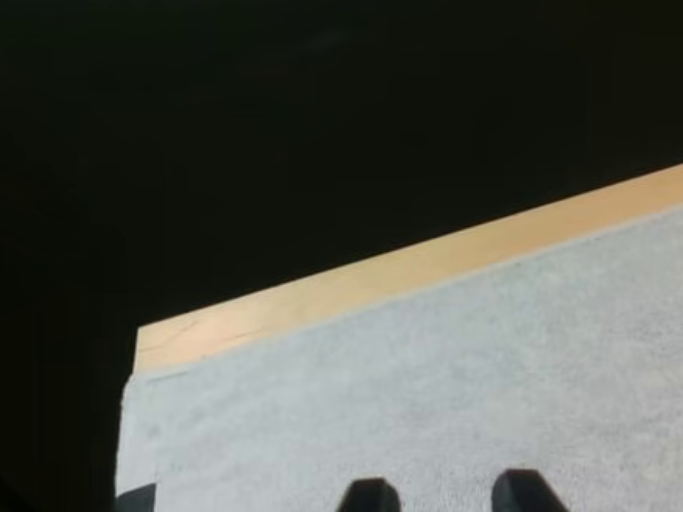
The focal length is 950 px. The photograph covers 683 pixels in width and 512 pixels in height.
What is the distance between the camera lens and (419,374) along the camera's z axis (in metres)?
0.554

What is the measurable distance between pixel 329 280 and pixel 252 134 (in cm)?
32.6

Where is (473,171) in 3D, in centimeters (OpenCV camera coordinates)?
(13.6, -8.7, 97.2)

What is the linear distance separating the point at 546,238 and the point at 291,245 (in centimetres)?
45.8

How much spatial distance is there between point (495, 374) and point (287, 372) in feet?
0.438

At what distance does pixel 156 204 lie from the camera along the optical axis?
3.151 ft

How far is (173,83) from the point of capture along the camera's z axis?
2.924 ft

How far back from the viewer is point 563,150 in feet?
3.131

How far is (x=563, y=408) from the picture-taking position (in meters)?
0.504

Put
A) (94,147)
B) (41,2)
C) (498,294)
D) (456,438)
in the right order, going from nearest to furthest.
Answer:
(456,438) → (498,294) → (41,2) → (94,147)

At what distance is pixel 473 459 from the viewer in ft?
1.645

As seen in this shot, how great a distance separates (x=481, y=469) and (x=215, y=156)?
524mm

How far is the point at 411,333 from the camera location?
0.578 m

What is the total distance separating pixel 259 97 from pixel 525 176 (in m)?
0.286

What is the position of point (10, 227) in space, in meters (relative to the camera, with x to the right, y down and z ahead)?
(-0.327, -0.028, 0.969)

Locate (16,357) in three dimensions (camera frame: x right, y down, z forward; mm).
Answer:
(-364, 114, 1101)

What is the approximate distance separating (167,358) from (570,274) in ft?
0.882

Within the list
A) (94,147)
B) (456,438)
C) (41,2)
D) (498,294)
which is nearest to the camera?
(456,438)

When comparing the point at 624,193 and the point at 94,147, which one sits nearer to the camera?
the point at 624,193

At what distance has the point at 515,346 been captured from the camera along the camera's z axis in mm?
545

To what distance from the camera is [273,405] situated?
577mm

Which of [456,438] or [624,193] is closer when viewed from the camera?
[456,438]

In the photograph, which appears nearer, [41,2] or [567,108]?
[41,2]
